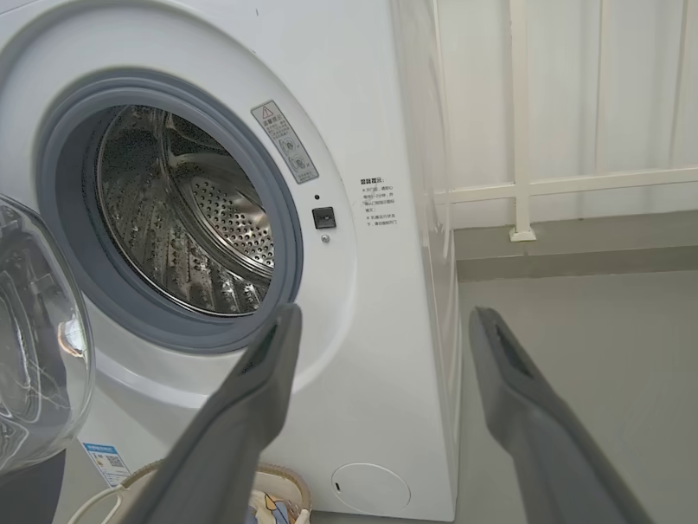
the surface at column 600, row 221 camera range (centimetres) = 118.7
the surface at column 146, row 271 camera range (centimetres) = 62.5
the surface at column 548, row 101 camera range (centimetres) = 105.7
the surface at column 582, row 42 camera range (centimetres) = 98.2
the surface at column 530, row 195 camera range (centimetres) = 111.3
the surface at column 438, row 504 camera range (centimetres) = 55.1
